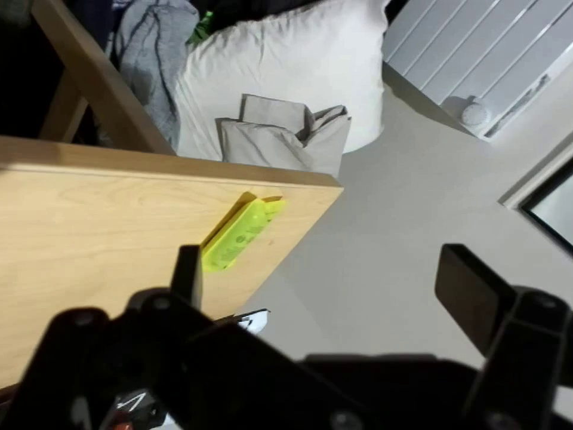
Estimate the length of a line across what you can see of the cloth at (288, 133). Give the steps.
True size ≈ 31.5 cm
Edge pixels: (219, 125), (345, 141)
Apparent size = √((345 − 219)² + (141 − 125)²) = 127 px
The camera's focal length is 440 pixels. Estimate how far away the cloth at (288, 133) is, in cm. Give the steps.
Distance from the camera = focal length × true size / apparent size = 440 × 31.5 / 127 = 109.1 cm
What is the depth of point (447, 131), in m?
1.338
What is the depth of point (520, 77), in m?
1.105
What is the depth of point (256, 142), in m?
1.004
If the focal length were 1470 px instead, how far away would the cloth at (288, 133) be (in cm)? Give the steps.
Distance from the camera = focal length × true size / apparent size = 1470 × 31.5 / 127 = 364.6 cm
